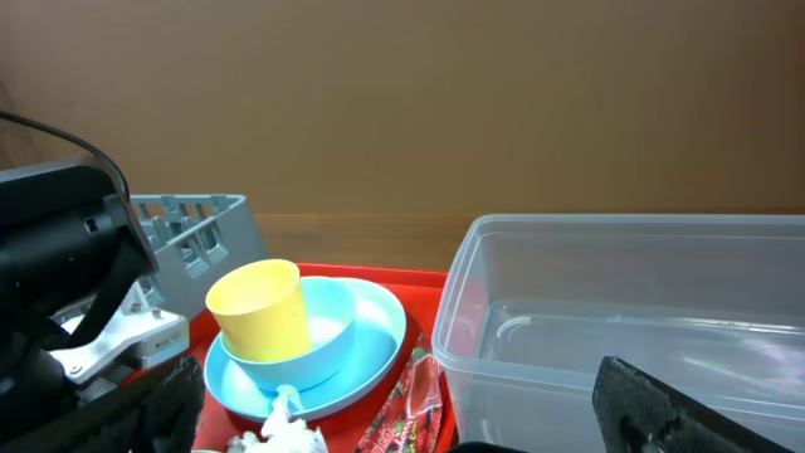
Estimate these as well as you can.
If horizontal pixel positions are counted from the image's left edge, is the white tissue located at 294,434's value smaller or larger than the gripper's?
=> smaller
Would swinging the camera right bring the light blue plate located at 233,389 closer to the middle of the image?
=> no
